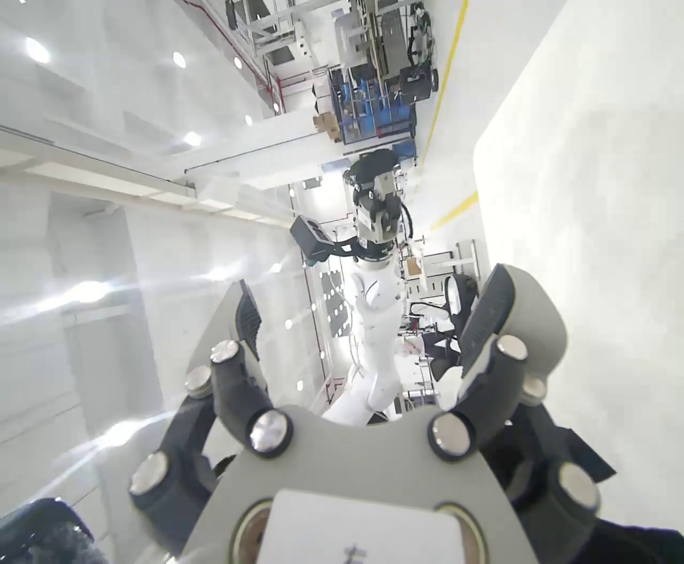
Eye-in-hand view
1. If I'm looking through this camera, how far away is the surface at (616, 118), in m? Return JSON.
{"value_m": 0.243}
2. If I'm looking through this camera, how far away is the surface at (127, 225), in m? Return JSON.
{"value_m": 5.861}
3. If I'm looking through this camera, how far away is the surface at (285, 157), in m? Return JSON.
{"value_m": 6.195}
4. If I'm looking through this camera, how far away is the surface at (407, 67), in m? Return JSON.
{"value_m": 3.388}
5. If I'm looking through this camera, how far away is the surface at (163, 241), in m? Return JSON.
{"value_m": 6.476}
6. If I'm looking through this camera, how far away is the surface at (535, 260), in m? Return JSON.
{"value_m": 0.422}
